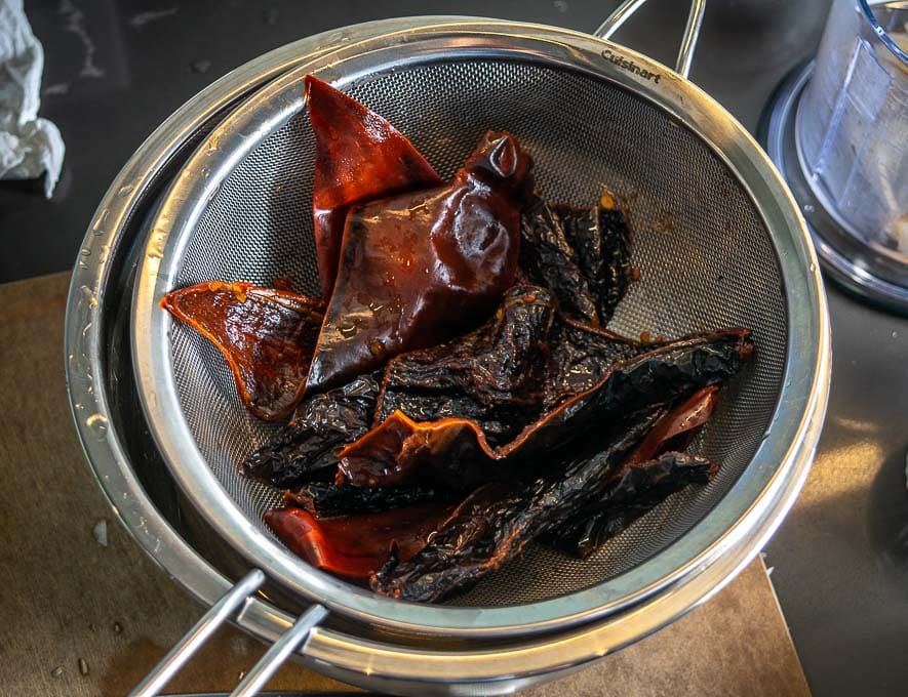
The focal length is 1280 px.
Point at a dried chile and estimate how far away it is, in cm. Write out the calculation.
Position in the image: (551, 424)
Endpoints: (342, 455), (748, 341)
Apparent size = √((748 − 342)² + (455 − 341)²) = 422 px
True size ≈ 11.8 cm
Depth = focal length × true size ÷ apparent size = 1280 × 11.8 ÷ 422 = 35.8 cm
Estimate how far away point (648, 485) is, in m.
0.344
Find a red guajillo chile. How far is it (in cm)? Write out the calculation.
Position in the image: (424, 264)
Endpoints: (307, 390), (528, 156)
Apparent size = √((528 − 307)² + (390 − 156)²) = 322 px
True size ≈ 9.5 cm
Depth = focal length × true size ÷ apparent size = 1280 × 9.5 ÷ 322 = 37.8 cm
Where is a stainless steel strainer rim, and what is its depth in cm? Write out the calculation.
Position in the image: (575, 605)
Endpoints: (139, 292), (826, 379)
Apparent size = √((826 − 139)² + (379 − 292)²) = 692 px
True size ≈ 18.6 cm
Depth = focal length × true size ÷ apparent size = 1280 × 18.6 ÷ 692 = 34.4 cm
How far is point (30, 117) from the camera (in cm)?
45.3
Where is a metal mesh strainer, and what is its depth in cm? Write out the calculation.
Position in the image: (570, 168)
Endpoints: (186, 245), (776, 281)
Apparent size = √((776 − 186)² + (281 − 245)²) = 591 px
True size ≈ 18.1 cm
Depth = focal length × true size ÷ apparent size = 1280 × 18.1 ÷ 591 = 39.2 cm
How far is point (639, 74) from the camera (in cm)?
38.2
